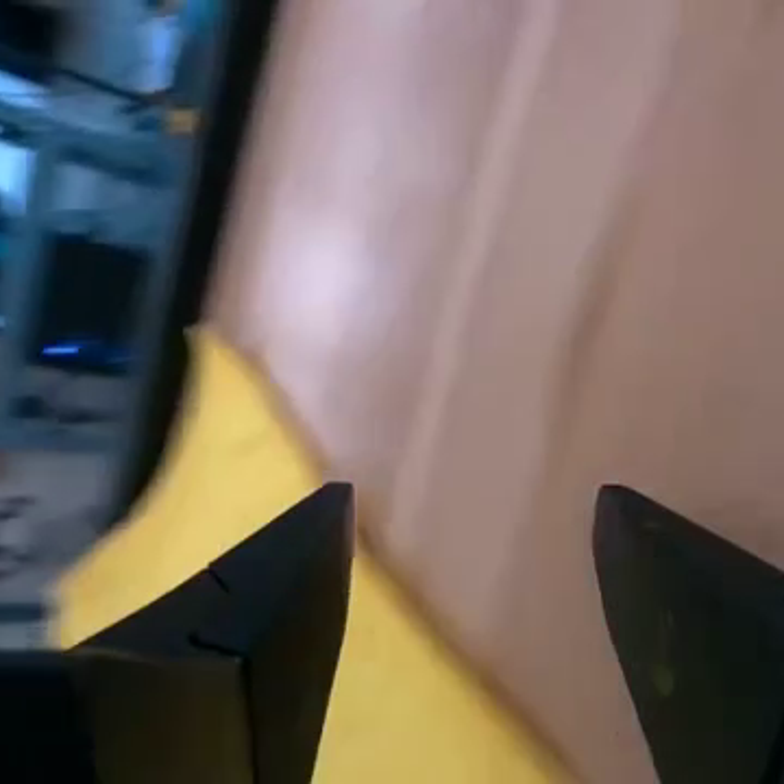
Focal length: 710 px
Input: State whether the yellow towel at (x=384, y=697) appears left or right of the gripper.
Output: left
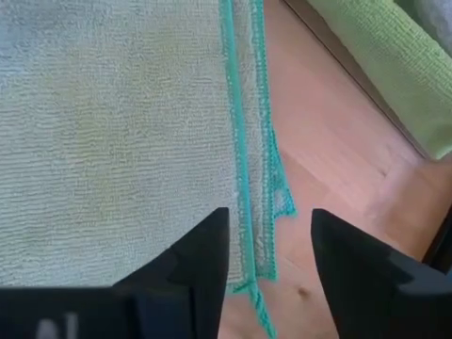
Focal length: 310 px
Input: State whether the bright green towel at (x=399, y=75) appears left or right of the gripper.
Output: right
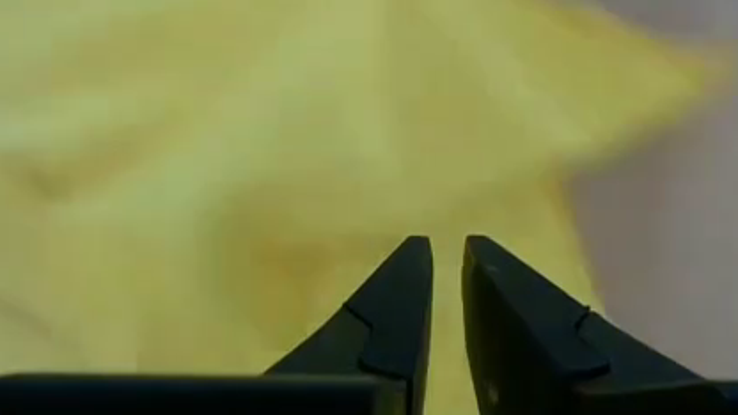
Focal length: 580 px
Input: State whether the yellow towel at (x=181, y=107) appears left or right of the gripper.
Output: left
